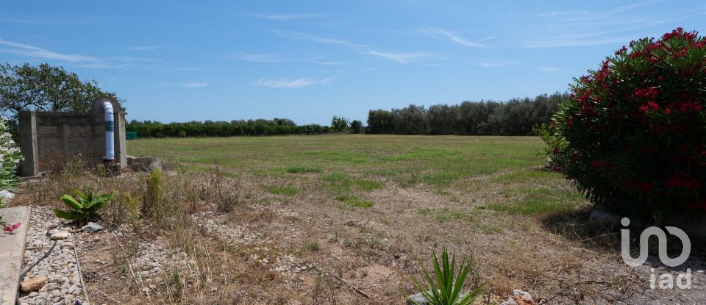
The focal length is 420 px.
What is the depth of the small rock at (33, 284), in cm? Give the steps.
Edge pixels: (20, 288), (46, 280)
Actual size ≈ 22.7 cm
Apparent size = √((46 − 20)² + (288 − 280)²) = 27 px
Depth = focal length × actual size / apparent size = 420 × 22.7 / 27 = 353.1 cm
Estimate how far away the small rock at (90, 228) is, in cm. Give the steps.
Edge pixels: (81, 226), (102, 229)
Actual size ≈ 25.5 cm
Apparent size = √((102 − 81)² + (229 − 226)²) = 21 px
Depth = focal length × actual size / apparent size = 420 × 25.5 / 21 = 510.0 cm
